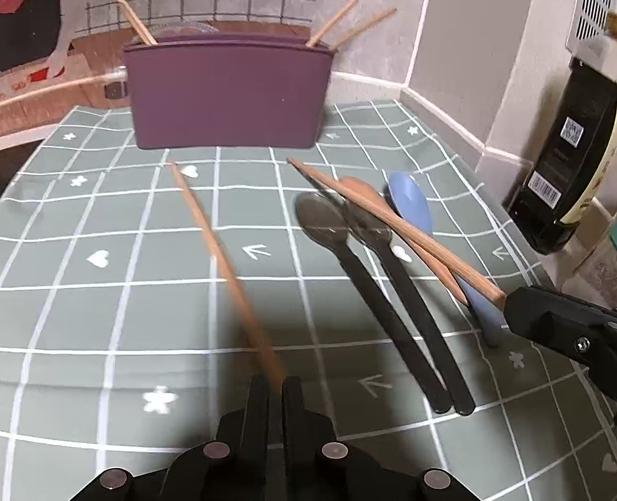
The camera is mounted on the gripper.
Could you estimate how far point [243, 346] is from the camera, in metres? 0.150 m
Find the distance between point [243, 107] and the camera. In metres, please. 0.280 m
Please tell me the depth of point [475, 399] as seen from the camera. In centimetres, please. 14.7 cm
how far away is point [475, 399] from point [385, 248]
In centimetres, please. 11.4 cm
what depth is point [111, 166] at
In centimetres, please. 25.6 cm
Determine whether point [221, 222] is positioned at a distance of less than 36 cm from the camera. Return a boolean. true
